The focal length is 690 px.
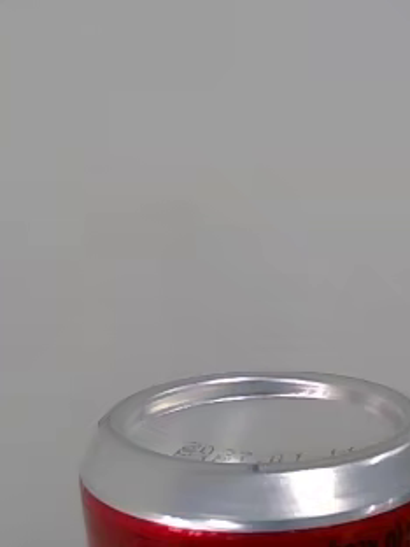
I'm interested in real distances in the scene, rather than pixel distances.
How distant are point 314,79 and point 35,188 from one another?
12.0 centimetres

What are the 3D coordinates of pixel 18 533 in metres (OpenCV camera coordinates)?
(-0.072, 0.100, 0.260)

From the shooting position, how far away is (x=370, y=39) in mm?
297

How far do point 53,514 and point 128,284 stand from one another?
0.311ft

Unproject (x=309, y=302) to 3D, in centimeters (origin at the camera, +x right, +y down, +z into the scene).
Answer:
(4.7, 1.3, 30.5)

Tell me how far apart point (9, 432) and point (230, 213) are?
11.8 centimetres

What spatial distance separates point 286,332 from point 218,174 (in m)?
0.075

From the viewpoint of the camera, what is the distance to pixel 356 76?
0.297 meters

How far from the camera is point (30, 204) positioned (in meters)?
0.248

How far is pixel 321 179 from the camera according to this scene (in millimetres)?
297

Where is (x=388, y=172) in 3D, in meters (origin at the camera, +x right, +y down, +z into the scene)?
(0.083, -0.045, 0.312)

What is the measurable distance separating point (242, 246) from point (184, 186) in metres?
0.034

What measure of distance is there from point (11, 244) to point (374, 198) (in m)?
0.158

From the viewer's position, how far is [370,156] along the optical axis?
0.307 m

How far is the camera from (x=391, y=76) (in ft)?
0.999

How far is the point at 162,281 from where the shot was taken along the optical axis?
27.2 centimetres

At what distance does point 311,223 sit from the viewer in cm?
29.9

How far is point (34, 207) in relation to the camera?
0.249 m
